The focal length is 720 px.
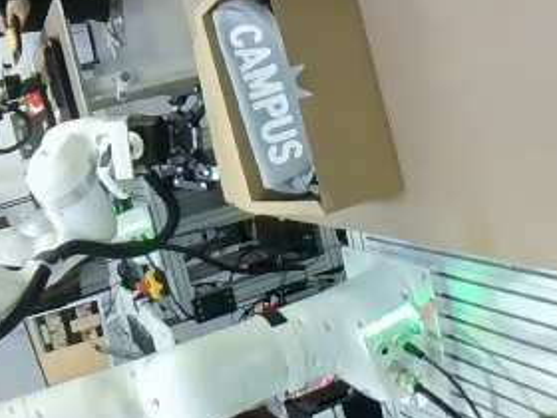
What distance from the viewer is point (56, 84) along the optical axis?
2.346 m

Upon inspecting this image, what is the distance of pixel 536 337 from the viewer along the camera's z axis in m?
0.751

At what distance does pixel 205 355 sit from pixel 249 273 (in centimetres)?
173.4

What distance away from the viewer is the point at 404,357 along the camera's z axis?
0.931 m

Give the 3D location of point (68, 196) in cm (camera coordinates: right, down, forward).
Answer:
(-31.1, -2.1, 103.2)

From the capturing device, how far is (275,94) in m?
0.728

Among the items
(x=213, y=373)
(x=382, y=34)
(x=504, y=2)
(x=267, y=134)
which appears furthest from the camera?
(x=213, y=373)

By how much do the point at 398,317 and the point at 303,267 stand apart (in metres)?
1.756

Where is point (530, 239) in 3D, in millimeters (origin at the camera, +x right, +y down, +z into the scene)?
(188, 22, 513)

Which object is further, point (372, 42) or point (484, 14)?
point (372, 42)

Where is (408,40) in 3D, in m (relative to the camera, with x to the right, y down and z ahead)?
(0.108, -0.141, 0.582)

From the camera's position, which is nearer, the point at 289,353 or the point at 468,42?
the point at 468,42

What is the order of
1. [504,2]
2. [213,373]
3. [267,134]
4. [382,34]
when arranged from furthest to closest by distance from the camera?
[213,373] > [267,134] > [382,34] > [504,2]

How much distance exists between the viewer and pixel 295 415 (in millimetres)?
2423

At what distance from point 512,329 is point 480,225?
0.277 metres

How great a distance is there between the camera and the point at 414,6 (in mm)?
562

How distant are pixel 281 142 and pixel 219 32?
0.132 metres

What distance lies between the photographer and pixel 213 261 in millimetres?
2411

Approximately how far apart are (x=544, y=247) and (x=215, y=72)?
0.434 m

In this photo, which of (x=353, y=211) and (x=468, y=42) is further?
(x=353, y=211)

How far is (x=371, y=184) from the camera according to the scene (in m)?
0.643

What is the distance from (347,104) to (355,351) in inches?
16.28

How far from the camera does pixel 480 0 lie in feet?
1.606
